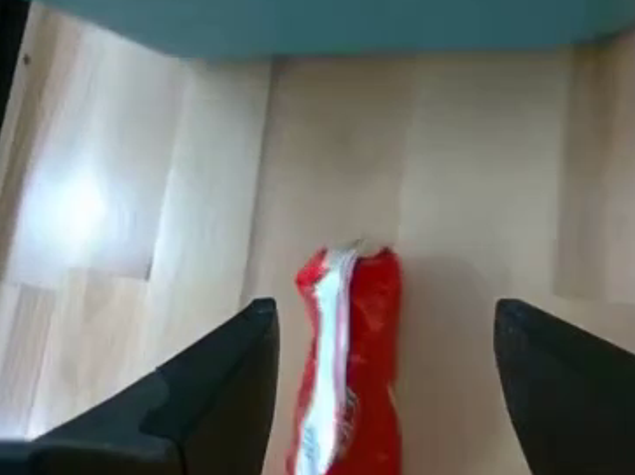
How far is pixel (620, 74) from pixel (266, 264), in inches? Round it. Roughly 5 in.
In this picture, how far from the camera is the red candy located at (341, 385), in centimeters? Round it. Roughly 14 cm.
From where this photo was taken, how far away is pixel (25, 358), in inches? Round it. Roughly 9 in.
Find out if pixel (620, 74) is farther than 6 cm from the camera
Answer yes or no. Yes.
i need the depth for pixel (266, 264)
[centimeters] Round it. Roughly 18 cm.
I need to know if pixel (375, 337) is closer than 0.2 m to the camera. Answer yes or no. Yes.
